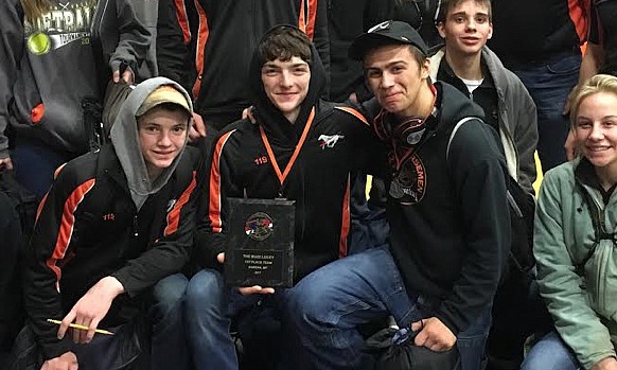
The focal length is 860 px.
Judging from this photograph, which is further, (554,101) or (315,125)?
(554,101)

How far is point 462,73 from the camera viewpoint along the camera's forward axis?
3051 millimetres

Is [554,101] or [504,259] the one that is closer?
[504,259]

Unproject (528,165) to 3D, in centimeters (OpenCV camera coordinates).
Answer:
(80, -7, 307)

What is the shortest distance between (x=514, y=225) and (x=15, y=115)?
183cm

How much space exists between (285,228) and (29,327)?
2.92 ft

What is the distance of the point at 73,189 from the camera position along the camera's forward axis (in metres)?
2.78

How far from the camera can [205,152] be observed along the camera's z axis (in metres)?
3.01

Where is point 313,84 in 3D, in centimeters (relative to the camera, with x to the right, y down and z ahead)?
(2, -34, 287)

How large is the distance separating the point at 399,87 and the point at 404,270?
2.10ft

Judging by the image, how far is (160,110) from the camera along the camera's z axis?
2726 mm

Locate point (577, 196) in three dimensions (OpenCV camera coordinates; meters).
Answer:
(0.84, 0.04, 2.63)

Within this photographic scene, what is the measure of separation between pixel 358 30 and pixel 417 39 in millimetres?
974

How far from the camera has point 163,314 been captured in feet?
9.35

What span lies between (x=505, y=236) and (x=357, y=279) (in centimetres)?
50

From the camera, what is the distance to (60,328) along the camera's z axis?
278 centimetres

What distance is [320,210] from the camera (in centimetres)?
293

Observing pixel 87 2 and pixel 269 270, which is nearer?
pixel 269 270

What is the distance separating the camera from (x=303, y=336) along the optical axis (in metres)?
2.83

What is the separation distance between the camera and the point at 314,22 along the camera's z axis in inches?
125

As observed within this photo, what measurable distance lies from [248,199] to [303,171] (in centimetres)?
27
